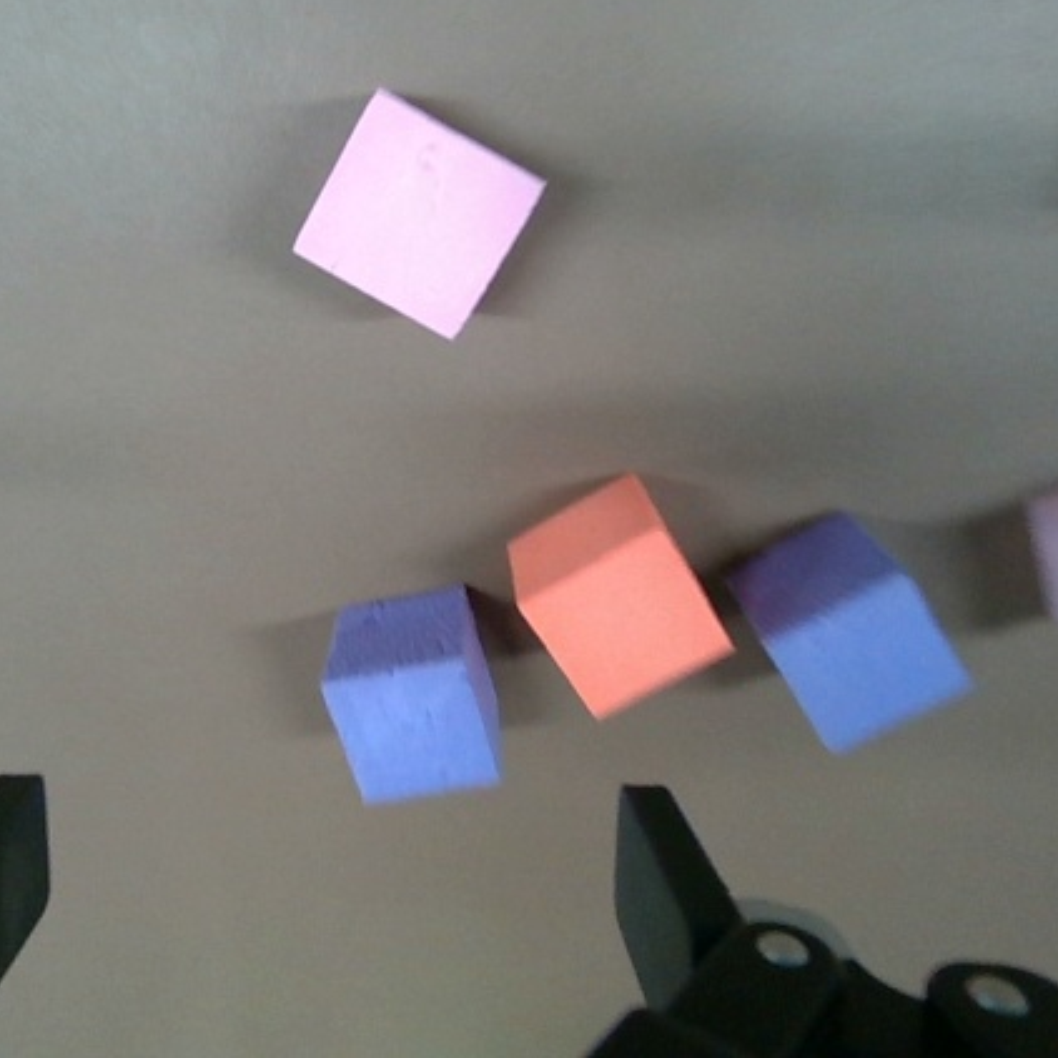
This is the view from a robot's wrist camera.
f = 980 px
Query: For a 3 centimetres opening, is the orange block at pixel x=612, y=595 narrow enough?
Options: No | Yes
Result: No
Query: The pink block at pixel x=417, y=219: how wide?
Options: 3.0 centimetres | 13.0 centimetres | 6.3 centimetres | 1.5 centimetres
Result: 6.3 centimetres
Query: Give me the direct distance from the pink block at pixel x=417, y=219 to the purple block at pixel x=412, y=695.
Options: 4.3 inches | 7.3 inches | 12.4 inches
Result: 7.3 inches
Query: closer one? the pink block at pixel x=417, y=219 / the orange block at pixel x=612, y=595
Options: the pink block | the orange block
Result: the pink block
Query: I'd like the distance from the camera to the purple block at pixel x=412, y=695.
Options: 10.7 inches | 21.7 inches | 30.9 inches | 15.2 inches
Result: 15.2 inches
